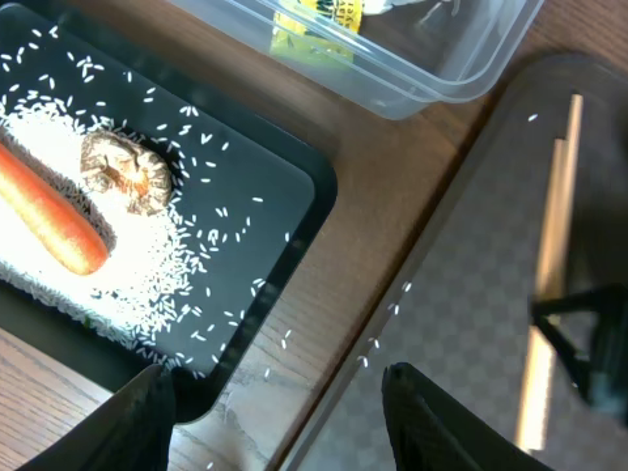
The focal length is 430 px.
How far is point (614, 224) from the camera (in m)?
0.286
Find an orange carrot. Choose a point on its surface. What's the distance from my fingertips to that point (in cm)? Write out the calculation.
Where the fingertips would meet: at (274, 386), depth ~ 9.5 cm
Orange carrot: at (62, 229), depth ~ 26.0 cm
Forward = object depth - fingertip depth = 26.0 - 9.5 = 16.5 cm
Right of the fingertips ~ -13.3 cm
Down from the fingertips ~ -3.8 cm
Distance = sqrt(forward**2 + right**2 + down**2) = sqrt(16.5**2 + (-13.3)**2 + (-3.8)**2) = 21.5 cm
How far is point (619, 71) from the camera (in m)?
0.284
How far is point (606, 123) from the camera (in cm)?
28.3
